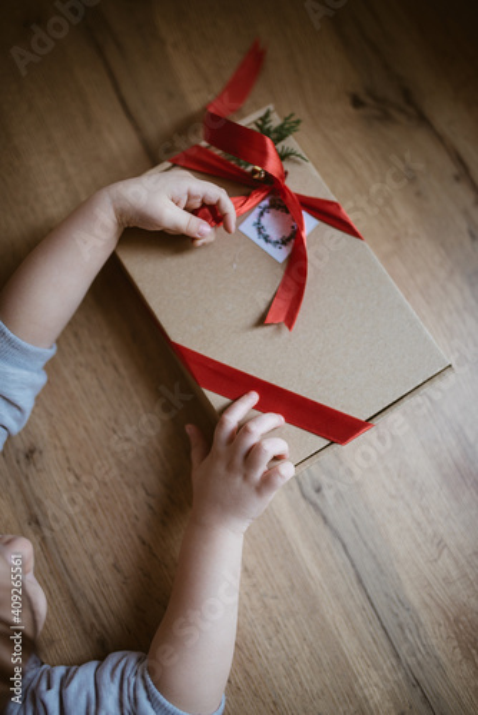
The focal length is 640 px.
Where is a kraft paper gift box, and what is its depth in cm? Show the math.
Location: (327, 332)
Opposite edges: (123, 238), (430, 378)
Span in the image = √((430 − 123)² + (378 − 238)²) = 337 px
True span ≈ 24.3 cm
Distance from the camera = focal length × true span ÷ span in the image = 640 × 24.3 ÷ 337 = 46.1 cm
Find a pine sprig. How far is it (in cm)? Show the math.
Location: (275, 136)
Opposite edges: (229, 160), (301, 122)
Span in the image = √((301 − 229)² + (160 − 122)²) = 81 px
True span ≈ 6.1 cm
Distance from the camera = focal length × true span ÷ span in the image = 640 × 6.1 ÷ 81 = 48.2 cm
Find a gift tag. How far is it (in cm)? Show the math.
Location: (274, 228)
Opposite edges: (242, 222), (309, 232)
Span in the image = √((309 − 242)² + (232 − 222)²) = 68 px
True span ≈ 5.0 cm
Distance from the camera = focal length × true span ÷ span in the image = 640 × 5.0 ÷ 68 = 47.1 cm
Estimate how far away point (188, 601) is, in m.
0.466
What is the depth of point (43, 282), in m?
0.481
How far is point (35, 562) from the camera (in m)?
0.511
